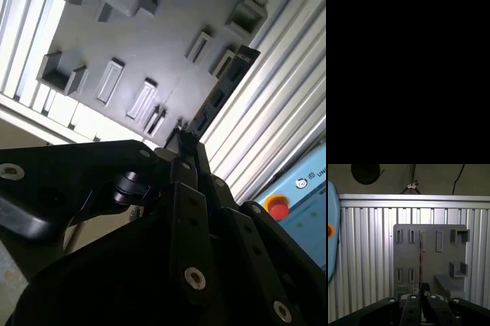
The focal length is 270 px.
[request] Give me the range from the camera to the gray tray at pixel 139,41.
[reply] 0.327 m
[request] Give me the range from the camera to the surface at 243,27.
[reply] 0.311 m
[request] Give me the range from the camera to the surface at 157,32.
[reply] 0.321 m
[request] Give me the range from the camera to the surface at 136,222.
[reply] 0.085 m
[request] Give me the range from the camera to the surface at 272,183.
[reply] 0.392 m
[request] Give me the range from the camera to the surface at 317,207.
[reply] 0.398 m
